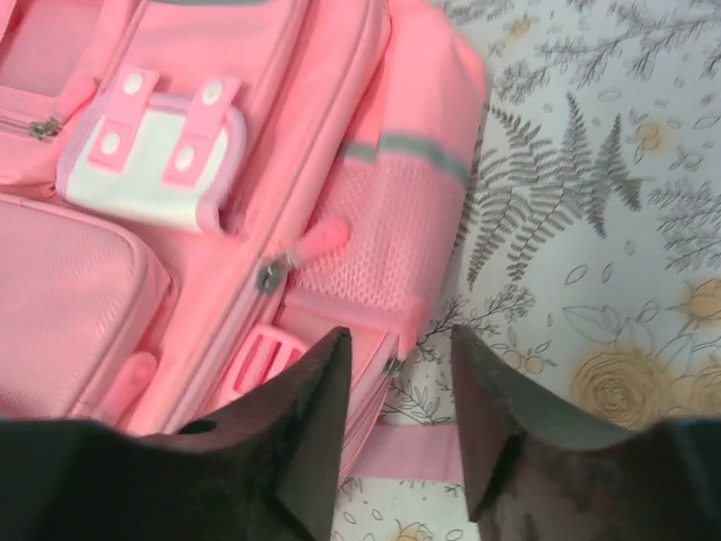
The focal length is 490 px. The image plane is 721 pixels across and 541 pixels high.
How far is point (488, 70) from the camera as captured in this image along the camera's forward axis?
0.266 meters

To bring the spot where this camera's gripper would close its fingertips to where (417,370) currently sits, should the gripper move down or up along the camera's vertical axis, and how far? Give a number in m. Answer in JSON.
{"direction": "down", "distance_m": 0.031}

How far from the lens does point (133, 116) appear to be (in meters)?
0.257

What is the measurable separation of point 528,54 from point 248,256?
0.182 metres

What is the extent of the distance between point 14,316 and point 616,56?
30.2 cm

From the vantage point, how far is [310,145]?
0.761ft

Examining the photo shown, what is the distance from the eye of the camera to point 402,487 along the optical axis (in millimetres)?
235

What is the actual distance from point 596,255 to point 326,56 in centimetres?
16.2

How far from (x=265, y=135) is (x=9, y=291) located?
0.131 metres

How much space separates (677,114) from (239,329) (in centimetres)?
22.0

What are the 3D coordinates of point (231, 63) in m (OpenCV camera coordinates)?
(-0.063, -0.102, 0.246)

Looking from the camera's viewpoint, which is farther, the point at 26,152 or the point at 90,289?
the point at 26,152

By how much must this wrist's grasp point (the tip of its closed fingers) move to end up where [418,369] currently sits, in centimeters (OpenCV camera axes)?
(1.7, 3.0, 9.6)

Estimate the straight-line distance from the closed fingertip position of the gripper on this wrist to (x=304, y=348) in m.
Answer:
0.064

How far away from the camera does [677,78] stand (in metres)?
0.218

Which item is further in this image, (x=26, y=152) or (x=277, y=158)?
(x=26, y=152)

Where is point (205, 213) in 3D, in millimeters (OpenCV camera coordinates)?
(-66, -24, 217)

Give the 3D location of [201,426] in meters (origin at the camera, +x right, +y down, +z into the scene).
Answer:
(-0.024, 0.024, 0.077)

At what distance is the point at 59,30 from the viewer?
32.2cm

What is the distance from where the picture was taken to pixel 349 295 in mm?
214

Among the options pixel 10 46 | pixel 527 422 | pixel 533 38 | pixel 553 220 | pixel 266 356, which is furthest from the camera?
pixel 10 46

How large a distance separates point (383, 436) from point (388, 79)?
0.177 meters

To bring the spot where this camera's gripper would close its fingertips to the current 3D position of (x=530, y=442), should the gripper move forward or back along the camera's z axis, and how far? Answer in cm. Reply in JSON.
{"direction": "back", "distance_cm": 8.6}

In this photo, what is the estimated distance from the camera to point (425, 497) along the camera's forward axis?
0.229m

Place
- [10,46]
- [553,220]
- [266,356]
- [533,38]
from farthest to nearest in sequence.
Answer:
[10,46] > [533,38] > [553,220] > [266,356]

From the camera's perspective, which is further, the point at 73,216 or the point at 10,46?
the point at 10,46

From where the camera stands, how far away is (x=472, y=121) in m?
0.244
